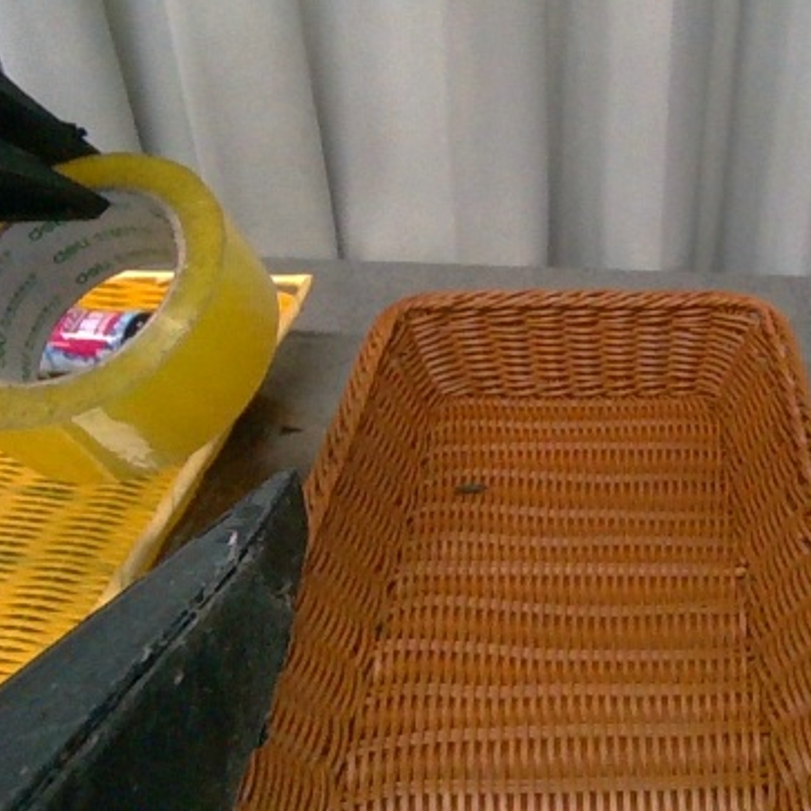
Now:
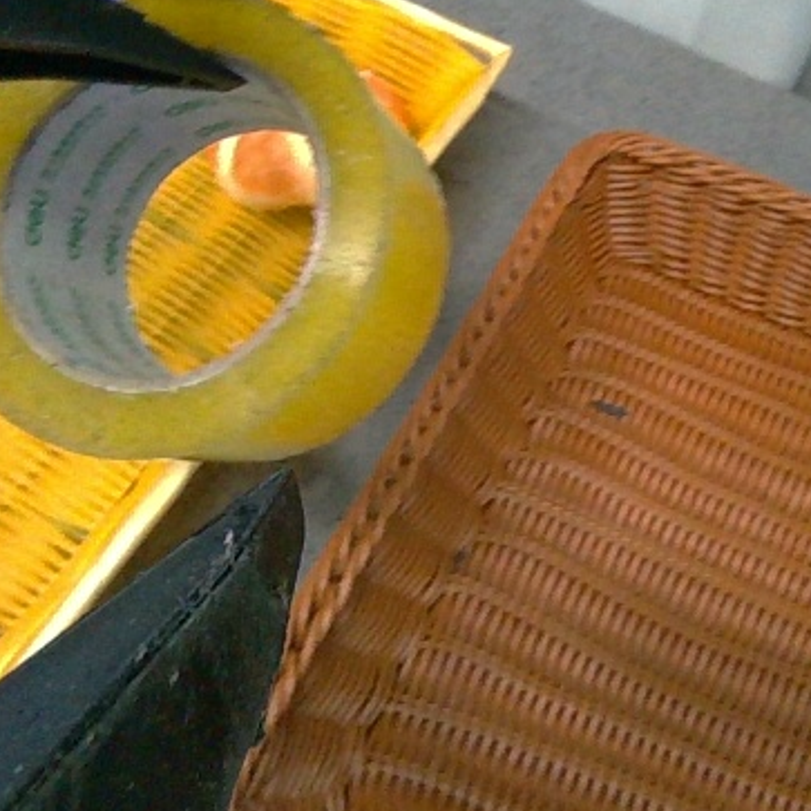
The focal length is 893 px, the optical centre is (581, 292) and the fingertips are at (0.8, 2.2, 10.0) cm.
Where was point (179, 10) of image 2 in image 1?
[69, 164]
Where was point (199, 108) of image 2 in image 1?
[77, 251]
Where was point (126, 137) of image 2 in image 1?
[27, 282]
